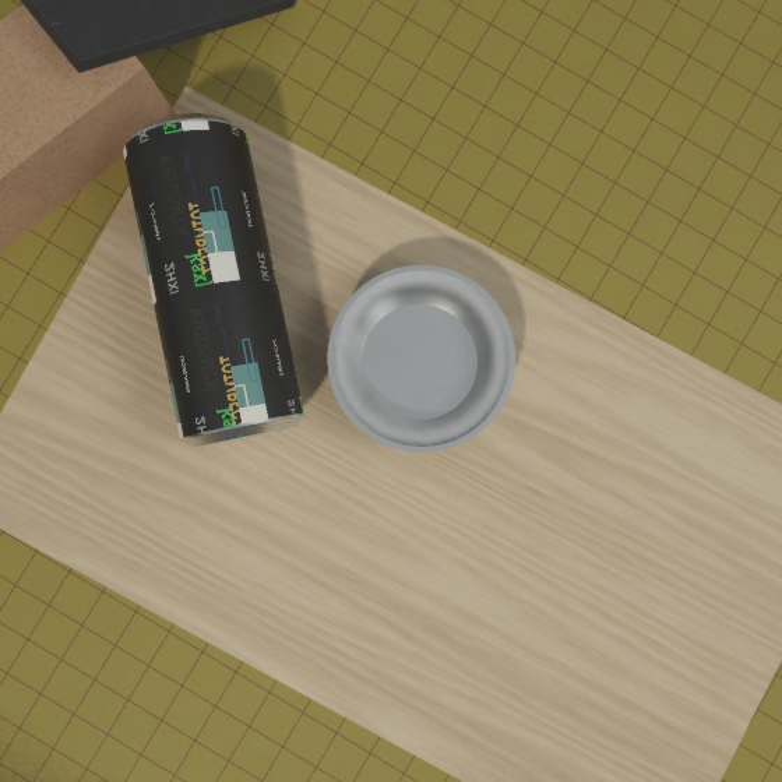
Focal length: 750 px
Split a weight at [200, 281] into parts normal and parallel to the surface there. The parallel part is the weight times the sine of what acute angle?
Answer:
1 deg
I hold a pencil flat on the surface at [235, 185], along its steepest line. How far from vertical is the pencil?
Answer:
41 deg
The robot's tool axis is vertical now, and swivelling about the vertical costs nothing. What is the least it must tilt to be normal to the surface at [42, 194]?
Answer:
90 deg
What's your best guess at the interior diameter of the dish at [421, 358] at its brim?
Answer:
78mm
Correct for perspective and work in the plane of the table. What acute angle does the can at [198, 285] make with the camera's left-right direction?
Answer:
78 deg
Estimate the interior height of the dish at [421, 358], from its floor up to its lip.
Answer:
19mm
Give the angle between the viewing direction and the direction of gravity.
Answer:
3 deg
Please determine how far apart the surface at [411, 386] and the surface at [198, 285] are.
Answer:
107mm
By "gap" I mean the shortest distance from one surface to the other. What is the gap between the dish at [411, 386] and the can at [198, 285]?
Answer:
14mm
